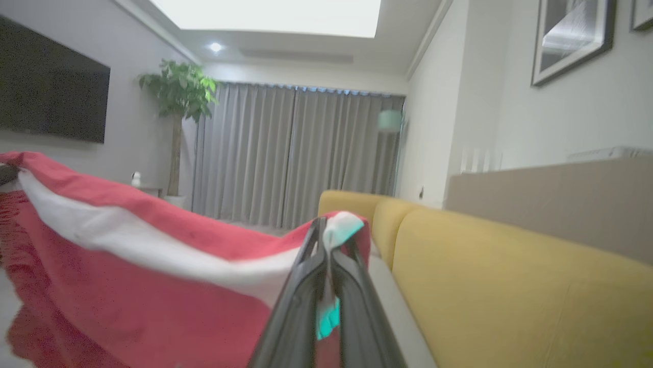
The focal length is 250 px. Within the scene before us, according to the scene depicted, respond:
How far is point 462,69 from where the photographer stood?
1.575m

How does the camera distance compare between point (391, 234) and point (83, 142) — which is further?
point (83, 142)

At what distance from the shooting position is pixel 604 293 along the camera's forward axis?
0.353 meters

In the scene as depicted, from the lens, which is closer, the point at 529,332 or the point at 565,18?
the point at 529,332

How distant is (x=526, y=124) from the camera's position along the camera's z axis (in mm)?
1297

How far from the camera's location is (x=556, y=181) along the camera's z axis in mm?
751

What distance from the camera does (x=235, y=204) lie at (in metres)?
3.780

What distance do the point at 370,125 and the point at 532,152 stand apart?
8.274ft

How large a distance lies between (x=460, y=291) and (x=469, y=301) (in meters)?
0.051

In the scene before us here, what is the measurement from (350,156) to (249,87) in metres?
1.780

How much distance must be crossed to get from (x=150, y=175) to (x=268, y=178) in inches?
57.08

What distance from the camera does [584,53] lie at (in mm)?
932

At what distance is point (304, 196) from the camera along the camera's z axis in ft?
12.123

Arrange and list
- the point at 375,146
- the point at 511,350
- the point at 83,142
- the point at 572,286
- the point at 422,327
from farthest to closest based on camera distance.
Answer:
1. the point at 375,146
2. the point at 83,142
3. the point at 422,327
4. the point at 511,350
5. the point at 572,286

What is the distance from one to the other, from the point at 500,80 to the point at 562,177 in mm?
1147

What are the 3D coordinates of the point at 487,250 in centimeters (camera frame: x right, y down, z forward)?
(37.1, 10.6, 57.6)

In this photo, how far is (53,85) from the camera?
177.1cm

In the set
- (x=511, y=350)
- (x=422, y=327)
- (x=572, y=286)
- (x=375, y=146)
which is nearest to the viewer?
(x=572, y=286)

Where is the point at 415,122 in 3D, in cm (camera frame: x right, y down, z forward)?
(96.9, -90.5, 275.9)

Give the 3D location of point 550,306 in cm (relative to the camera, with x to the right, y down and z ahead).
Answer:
(34.6, 15.8, 37.6)

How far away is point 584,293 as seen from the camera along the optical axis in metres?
0.360

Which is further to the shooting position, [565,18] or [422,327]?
[565,18]

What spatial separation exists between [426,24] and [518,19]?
115.9 cm
